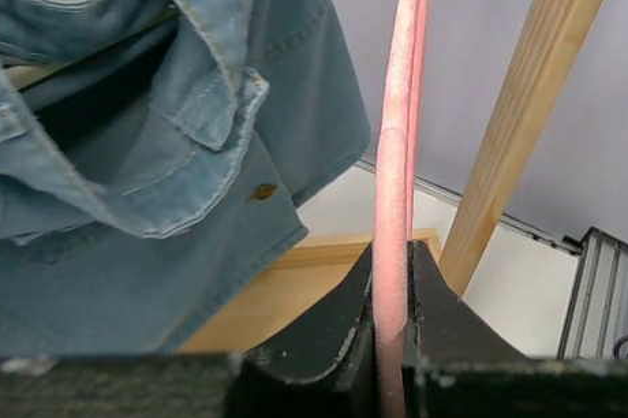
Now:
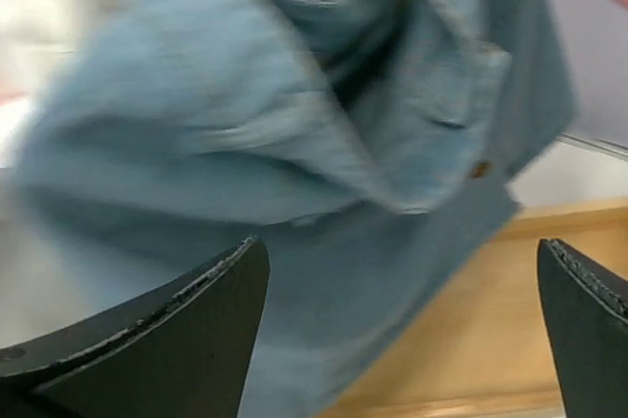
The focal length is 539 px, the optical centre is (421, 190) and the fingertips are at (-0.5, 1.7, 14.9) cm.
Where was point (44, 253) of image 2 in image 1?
out of view
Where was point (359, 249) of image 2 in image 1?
[108, 272]
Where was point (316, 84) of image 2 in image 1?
[6, 93]
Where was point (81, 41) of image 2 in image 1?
out of view
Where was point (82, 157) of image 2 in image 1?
out of view
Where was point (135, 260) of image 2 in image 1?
out of view
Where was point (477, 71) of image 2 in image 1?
[237, 97]
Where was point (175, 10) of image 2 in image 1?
out of view
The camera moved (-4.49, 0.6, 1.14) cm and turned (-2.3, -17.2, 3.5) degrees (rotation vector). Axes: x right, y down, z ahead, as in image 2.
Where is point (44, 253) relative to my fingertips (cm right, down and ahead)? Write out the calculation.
In image 1: out of view, so can't triangulate
Depth ≈ 30.7 cm
Right of the camera ≈ -21.8 cm
Down from the camera ≈ 3.6 cm
Offset = (right, down, depth) - fingertips = (-21.8, 3.6, 30.7) - (-0.5, 1.7, 14.9) = (-21.3, 1.9, 15.8) cm
Between the fingers? no
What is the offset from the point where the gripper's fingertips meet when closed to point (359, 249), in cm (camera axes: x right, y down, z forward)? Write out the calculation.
In image 1: (108, 272)
Lens distortion: small
Corrected for the turn = (108, 272) rotated by (2.3, 17.2, -3.5) degrees = (302, 254)
Disparity in x = 302 - 359 = -57 px
Pixels from centre = 302 - 421 = -119 px
Depth = (focal length × move right - pixels from centre × move ahead) / disparity = (539 × (-4.49) - (-119) × 1.14) / (-57) = (-2420.11 - (-135.66)) / (-57) = -2284.45 / (-57) = 40.1 cm
Right of the camera = (x - centre x) × depth / focal length = (359 - 421) × 40.1 / 539 = -4.6 cm
Down from the camera = (y - centre y) × depth / focal length = (249 - 190) × 40.1 / 539 = 4.4 cm
Offset = (right, down, depth) - fingertips = (-4.6, 4.4, 40.1) - (-0.5, 1.7, 14.9) = (-4.1, 2.7, 25.2) cm
Between the fingers? no
